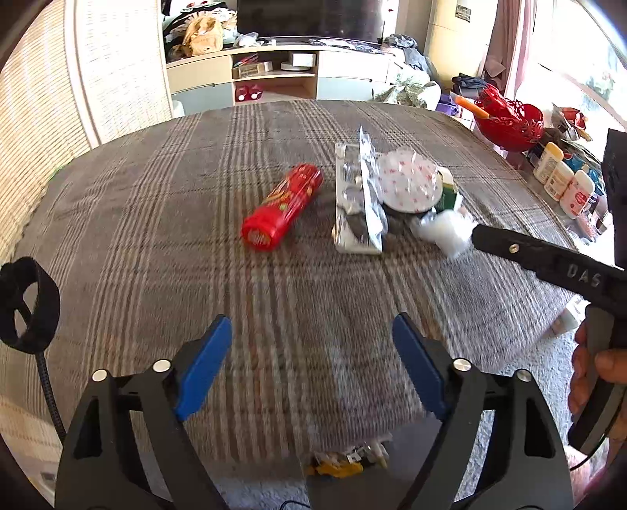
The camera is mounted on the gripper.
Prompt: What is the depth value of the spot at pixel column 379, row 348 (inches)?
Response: 5.7 in

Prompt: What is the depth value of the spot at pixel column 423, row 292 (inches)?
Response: 6.8 in

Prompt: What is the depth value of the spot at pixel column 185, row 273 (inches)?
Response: 6.7 in

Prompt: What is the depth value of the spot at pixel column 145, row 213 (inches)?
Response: 8.3 in

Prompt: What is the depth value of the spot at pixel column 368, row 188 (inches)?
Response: 6.7 in

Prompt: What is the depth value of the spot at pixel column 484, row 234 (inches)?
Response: 5.3 in

